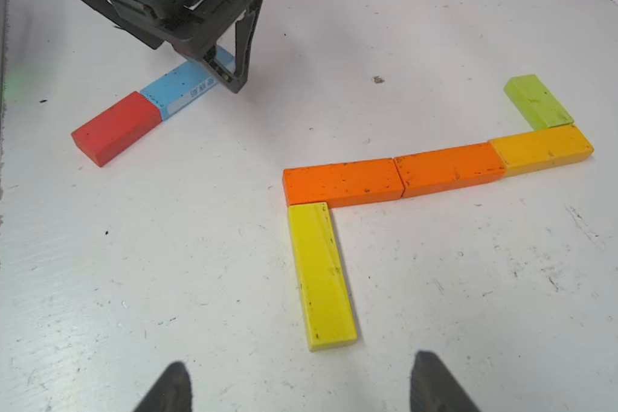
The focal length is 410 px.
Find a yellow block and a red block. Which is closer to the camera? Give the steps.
Yellow block: at (328, 320), depth ≈ 24.6 cm
Red block: at (131, 118), depth ≈ 32.4 cm
Depths: 24.6 < 32.4
Answer: yellow block
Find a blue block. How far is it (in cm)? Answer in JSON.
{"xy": [188, 81], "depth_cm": 35.6}
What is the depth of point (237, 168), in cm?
31.9
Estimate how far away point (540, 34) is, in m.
0.473
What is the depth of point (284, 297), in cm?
26.3
